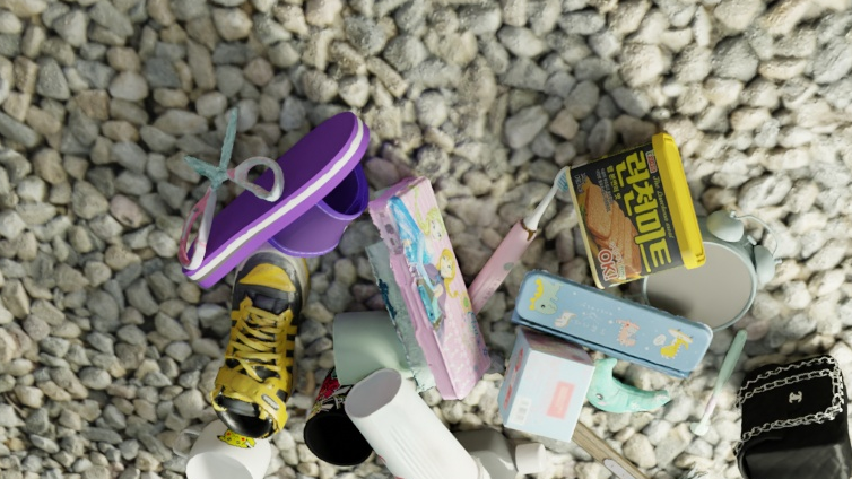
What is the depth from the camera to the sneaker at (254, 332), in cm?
116.0
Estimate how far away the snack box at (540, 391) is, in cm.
114.9
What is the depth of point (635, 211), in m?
0.98
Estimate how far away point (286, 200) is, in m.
1.02
